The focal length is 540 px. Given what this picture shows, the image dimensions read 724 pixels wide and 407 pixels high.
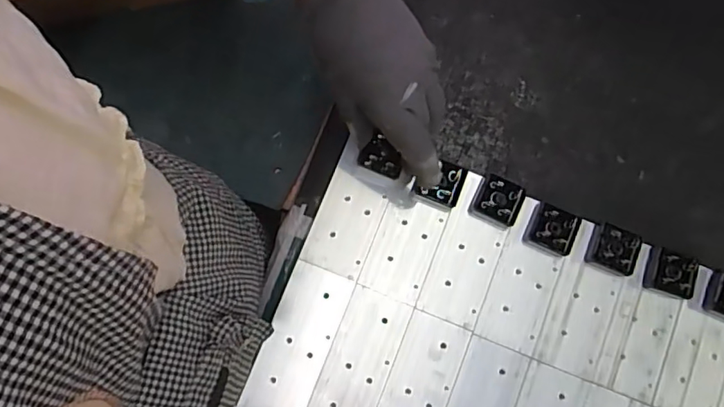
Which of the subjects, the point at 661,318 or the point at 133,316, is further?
the point at 661,318

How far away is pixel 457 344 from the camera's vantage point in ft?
1.399

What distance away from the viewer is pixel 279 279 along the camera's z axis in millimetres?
443

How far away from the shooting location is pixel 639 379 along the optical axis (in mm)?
431

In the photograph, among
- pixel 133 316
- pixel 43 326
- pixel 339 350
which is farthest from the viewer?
pixel 339 350

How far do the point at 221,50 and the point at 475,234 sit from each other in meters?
0.269

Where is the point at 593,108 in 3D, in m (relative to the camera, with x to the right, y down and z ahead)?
(0.207, -0.085, 0.484)

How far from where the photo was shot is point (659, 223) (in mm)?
479

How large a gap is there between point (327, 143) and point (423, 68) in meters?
0.144

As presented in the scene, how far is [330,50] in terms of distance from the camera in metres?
0.343

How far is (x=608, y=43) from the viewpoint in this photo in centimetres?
49.5

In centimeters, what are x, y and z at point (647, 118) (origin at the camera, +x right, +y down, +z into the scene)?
(25.5, -7.6, 48.4)

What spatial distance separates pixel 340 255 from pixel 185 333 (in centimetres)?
14.3

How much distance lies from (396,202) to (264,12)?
20.6 cm

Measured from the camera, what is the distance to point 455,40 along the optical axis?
486mm

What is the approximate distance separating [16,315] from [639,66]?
0.507 m

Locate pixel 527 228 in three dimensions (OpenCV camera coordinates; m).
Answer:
(0.136, 0.020, 0.444)

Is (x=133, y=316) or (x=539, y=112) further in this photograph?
(x=539, y=112)

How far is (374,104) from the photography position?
35.3 centimetres

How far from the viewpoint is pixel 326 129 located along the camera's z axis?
47.4cm

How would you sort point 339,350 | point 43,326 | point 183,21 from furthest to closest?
point 183,21
point 339,350
point 43,326

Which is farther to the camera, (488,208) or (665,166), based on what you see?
(665,166)

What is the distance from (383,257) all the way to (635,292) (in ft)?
0.687
